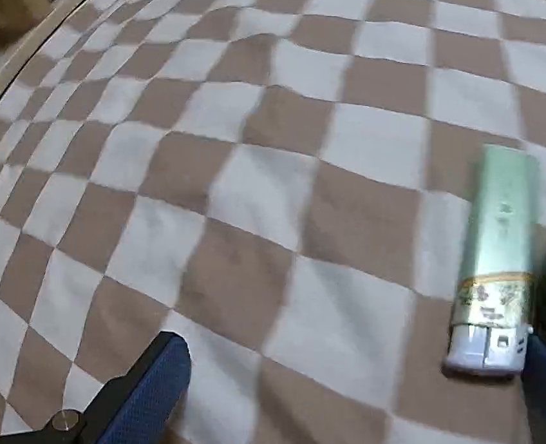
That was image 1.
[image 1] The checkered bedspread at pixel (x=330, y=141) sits 156 mm from the camera.
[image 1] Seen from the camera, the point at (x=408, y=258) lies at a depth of 120 mm.
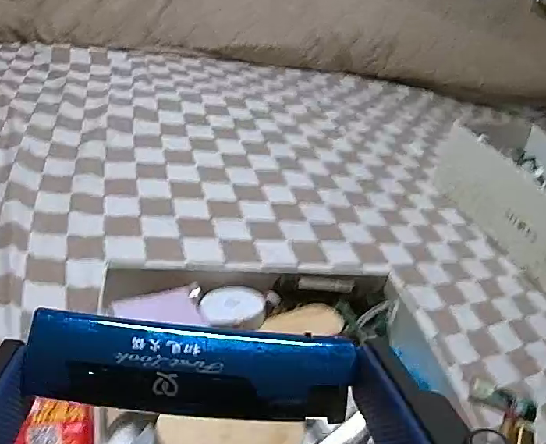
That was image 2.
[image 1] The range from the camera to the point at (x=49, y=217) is 187 mm.
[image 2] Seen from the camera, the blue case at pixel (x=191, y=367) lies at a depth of 101 mm.
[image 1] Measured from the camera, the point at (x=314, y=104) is 171 mm away.
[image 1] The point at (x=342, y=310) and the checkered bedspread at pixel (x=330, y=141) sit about 70 mm from each other.
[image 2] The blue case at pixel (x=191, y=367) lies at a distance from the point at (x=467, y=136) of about 683 mm.
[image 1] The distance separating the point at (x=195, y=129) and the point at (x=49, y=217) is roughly 92 mm.
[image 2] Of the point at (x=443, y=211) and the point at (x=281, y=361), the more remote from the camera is the point at (x=443, y=211).
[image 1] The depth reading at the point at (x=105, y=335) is 139 mm.
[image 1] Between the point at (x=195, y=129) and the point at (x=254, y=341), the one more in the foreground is the point at (x=254, y=341).
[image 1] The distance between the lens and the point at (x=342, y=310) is 118 mm.
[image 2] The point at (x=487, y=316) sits 518 mm from the camera.
